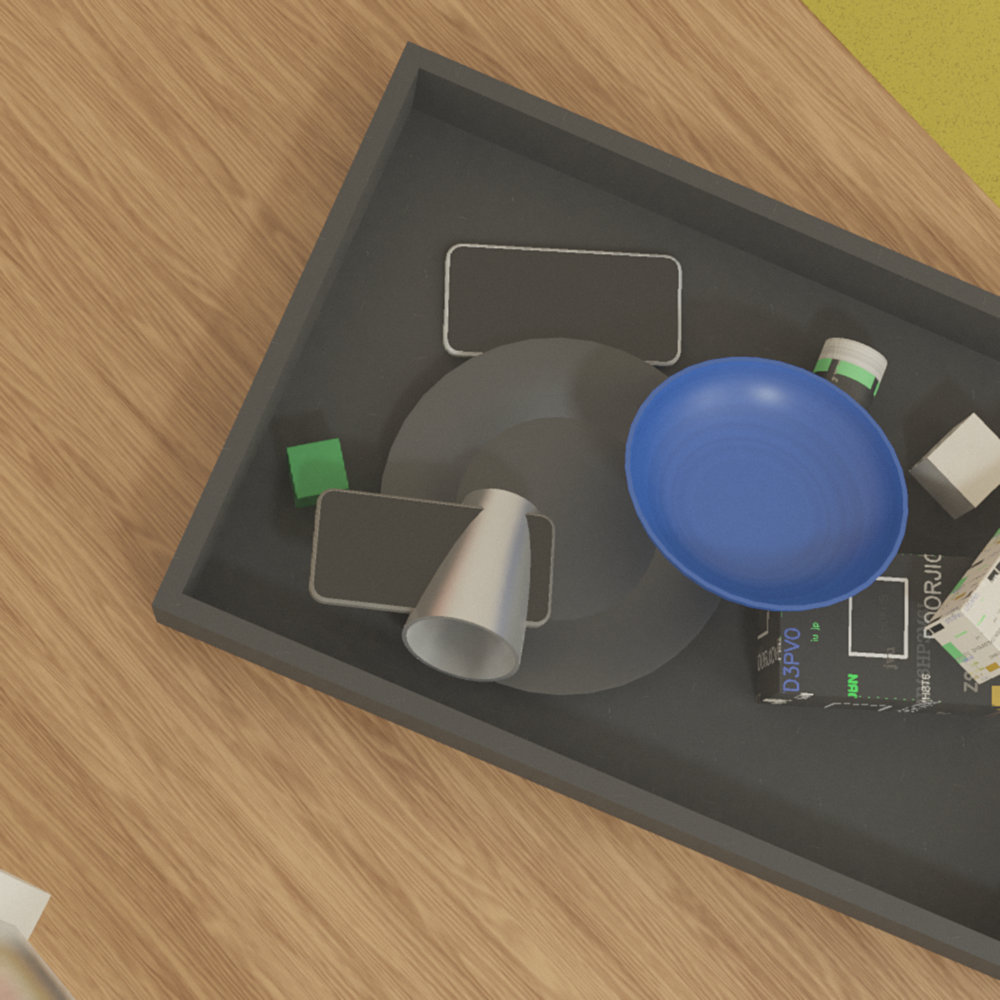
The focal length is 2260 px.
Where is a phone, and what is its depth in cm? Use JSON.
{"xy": [404, 550], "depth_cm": 139.8}
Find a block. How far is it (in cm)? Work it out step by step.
Pixel: (315, 470)
Endpoints: (290, 478), (344, 467)
Span in pixels = √((344 - 290)² + (478 - 467)²) = 55 px
True span ≈ 3.5 cm
Distance from the camera = focal length × true span / span in pixels = 2260 × 3.5 / 55 = 143.8 cm
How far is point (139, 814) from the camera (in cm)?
142.0
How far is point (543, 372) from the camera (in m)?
1.485
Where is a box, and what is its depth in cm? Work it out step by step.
Pixel: (873, 648)
Endpoints: (876, 710), (884, 571)
Span in pixels = √((884 - 876)² + (710 - 571)²) = 139 px
True span ≈ 9.0 cm
Distance from the camera = focal length × true span / span in pixels = 2260 × 9.0 / 139 = 146.3 cm
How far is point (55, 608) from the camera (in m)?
1.439
